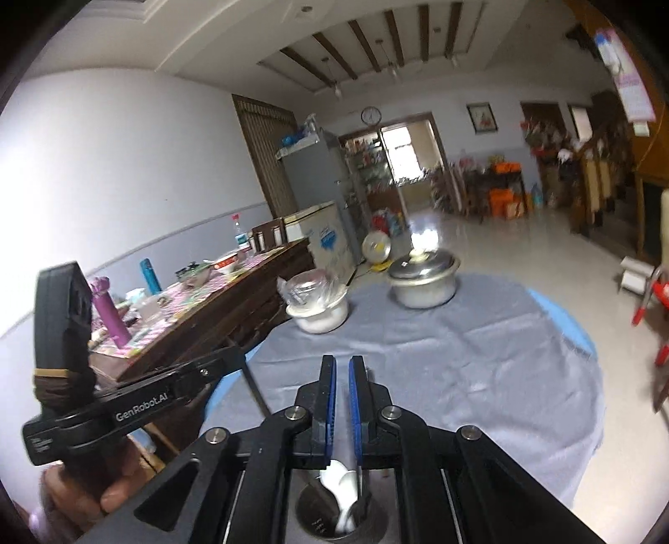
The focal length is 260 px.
1. I'd like to know the distance between the point at column 218, row 177 and the point at column 146, row 412. [feet] Roughly is fine.
8 ft.
2. I want to know how far the point at column 397, row 107 is from the camera. [feet] Roughly is fine.
12 ft.
3. What is the distance between the camera and the point at column 218, row 177 (feet)? Roughly is fine.
6 ft.
4. Which of these two is further from the camera: the point at column 348, row 73, the point at column 146, row 412?
The point at column 348, row 73.
5. The point at column 243, row 134 vs the point at column 532, row 306: is the first one farther from the camera? (yes/no)
Yes.
6. distance camera the point at column 206, row 177
[feet] Roughly is fine.
6 ft.
